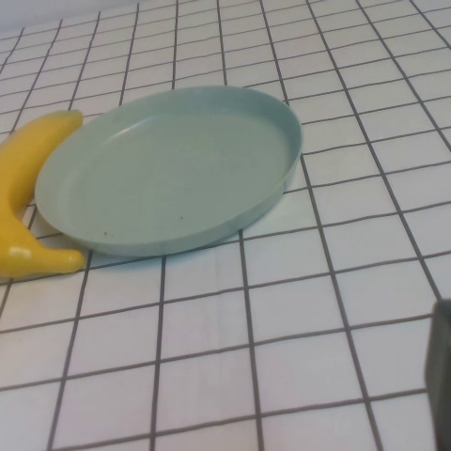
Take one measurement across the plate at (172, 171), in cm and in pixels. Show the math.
Actual size ≈ 18.5 cm
Edge pixels: (38, 205), (300, 140)
Size in pixels = sqrt((300 - 38)^2 + (205 - 140)^2) = 270 px
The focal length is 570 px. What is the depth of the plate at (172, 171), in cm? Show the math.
Depth = focal length * actual size / size in pixels = 570 * 18.5 / 270 = 39.1 cm
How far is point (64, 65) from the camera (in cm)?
61.9
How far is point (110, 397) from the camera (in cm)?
28.0
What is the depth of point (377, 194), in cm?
36.7
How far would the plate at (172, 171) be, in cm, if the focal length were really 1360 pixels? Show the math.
Depth = focal length * actual size / size in pixels = 1360 * 18.5 / 270 = 93.2 cm
